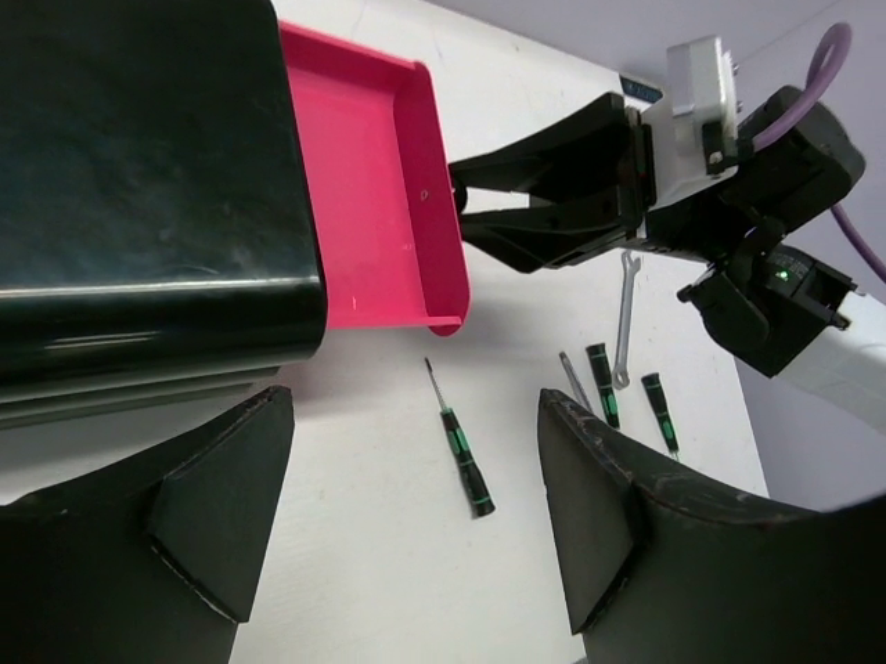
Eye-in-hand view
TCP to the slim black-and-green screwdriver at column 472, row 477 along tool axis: 0.124 m
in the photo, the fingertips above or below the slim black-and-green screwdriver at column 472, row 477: above
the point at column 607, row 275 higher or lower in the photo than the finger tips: higher
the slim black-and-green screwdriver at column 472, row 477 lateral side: right
